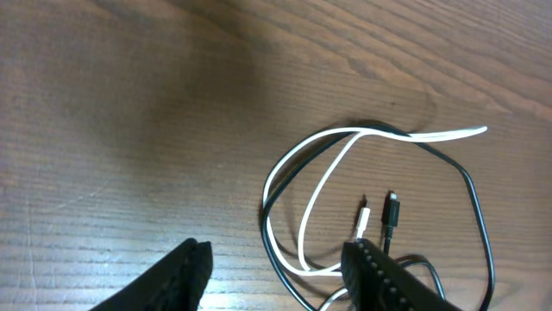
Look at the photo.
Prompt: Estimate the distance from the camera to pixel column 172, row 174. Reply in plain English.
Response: By my estimate, pixel column 172, row 174 is 17.6 centimetres from the camera.

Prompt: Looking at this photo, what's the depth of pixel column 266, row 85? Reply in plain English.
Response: Pixel column 266, row 85 sits 19.9 centimetres from the camera.

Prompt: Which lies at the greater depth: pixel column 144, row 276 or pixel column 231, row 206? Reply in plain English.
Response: Looking at pixel column 144, row 276 and pixel column 231, row 206, the one further back is pixel column 231, row 206.

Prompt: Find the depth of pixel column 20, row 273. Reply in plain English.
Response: In camera coordinates, pixel column 20, row 273 has a depth of 14.8 centimetres.

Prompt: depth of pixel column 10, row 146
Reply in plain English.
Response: The range from the camera to pixel column 10, row 146 is 14.7 centimetres.

